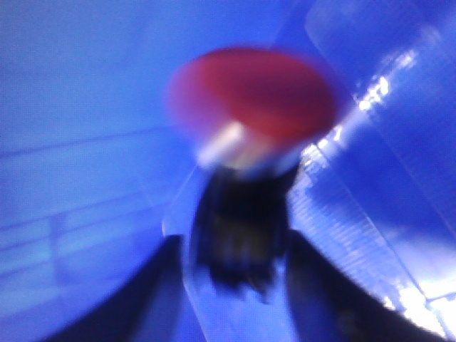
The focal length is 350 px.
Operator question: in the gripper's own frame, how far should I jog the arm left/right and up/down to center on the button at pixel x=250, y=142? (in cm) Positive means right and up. [0.5, 3.8]
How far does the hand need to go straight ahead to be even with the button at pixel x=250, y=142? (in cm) 0.6
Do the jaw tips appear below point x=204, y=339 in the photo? no
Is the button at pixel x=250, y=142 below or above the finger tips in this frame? above
